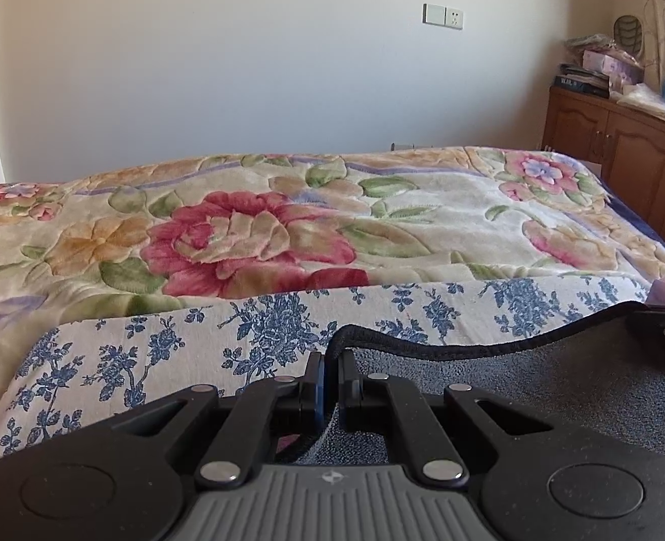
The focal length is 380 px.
Tell me if the spot at pixel (588, 87) is nearer to the camera than 60 cm. Answer yes or no.
No
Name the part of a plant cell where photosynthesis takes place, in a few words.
The chloroplast
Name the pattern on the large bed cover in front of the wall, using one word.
Floral
Find the distance between the blue-flowered cloth at (138, 353) and the camera. Report lengths in centimeters. Answer in a sentence.
The camera sees the blue-flowered cloth at (138, 353) at a depth of 25.4 cm.
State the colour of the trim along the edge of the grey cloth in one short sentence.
The trim is black.
the large floral blanket at (255, 232) further than 100 cm from cam
Answer yes or no.
No
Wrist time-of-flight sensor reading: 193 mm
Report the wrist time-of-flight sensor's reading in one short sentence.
The wrist time-of-flight sensor reads 193 mm.
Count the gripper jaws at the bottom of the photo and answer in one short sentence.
There are two gripper jaws.
